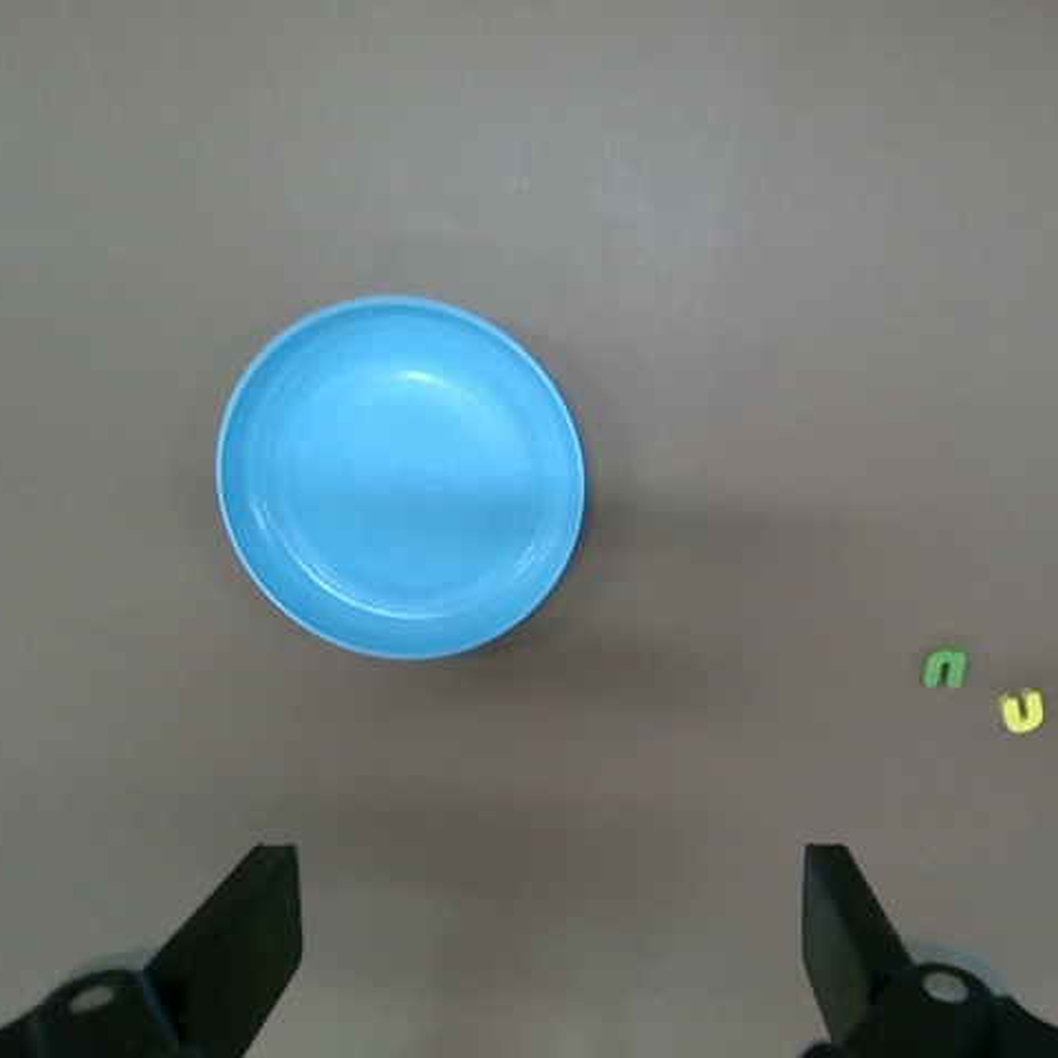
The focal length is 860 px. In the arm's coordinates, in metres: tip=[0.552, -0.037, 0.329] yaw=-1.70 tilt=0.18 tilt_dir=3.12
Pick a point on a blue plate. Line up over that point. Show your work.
Blue plate: pixel (402, 479)
Going straight down, the gripper lands at: (576, 503)
Gap right in the image ≈ -0.098 m
Gap up in the image ≈ 0.012 m
Image right, in the arm's axes = (cos(yaw), sin(yaw)) = (cos(-1.70), sin(-1.70)) = (-0.129, -0.992)
Image up, in the arm's axes = (-sin(yaw), cos(yaw)) = (0.992, -0.129)
Move = gap right · image right + gap up · image up = -0.098 · (-0.129, -0.992) + 0.012 · (0.992, -0.129) = (0.025, 0.096) m
Target = tip + move = (0.552, -0.037) + (0.025, 0.096) = (0.577, 0.059) m
Length of the move = √(0.025² + 0.096²) = 0.099 m
Lined up before the move (within 0.02 m)? 0.099 ≥ 0.02, so no
